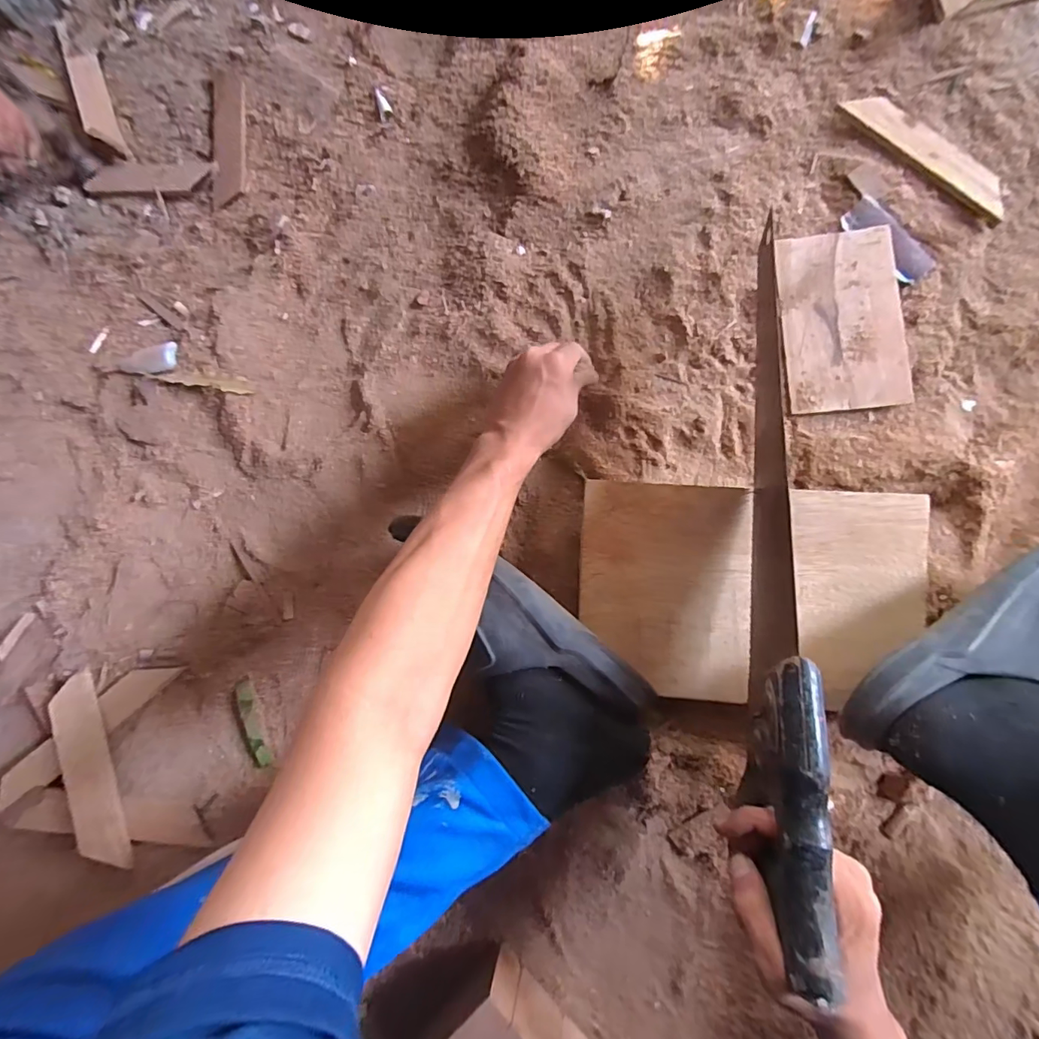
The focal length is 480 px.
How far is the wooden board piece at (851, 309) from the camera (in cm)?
48.3
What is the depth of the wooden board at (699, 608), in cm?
42.4
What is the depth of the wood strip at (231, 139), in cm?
57.0
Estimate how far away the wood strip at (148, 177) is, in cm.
58.0
